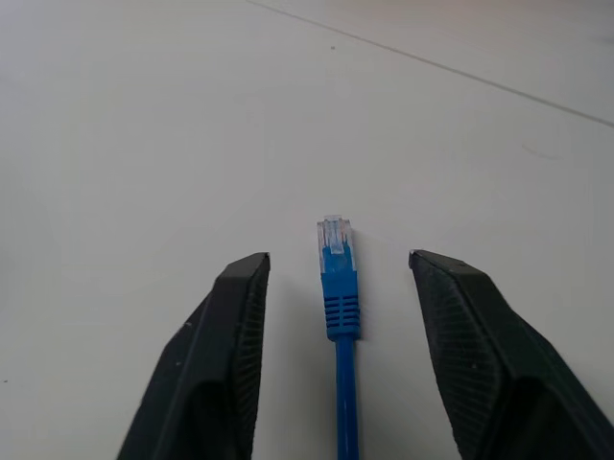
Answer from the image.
Does the spot at (490, 280) fall at a range of less than 6 inches from the camera?
Yes.
What's the z-distance of the spot at (603, 126) from the camera? Roughly is fine.
7 inches.
Could you estimate how far the spot at (528, 106) is from the camera? Roughly is fine.
7 inches.
Would you say the spot at (554, 111) lies more than 5 inches from where the camera is?
Yes.
What is the depth value of the spot at (231, 291)? Roughly is fine.
3 inches.
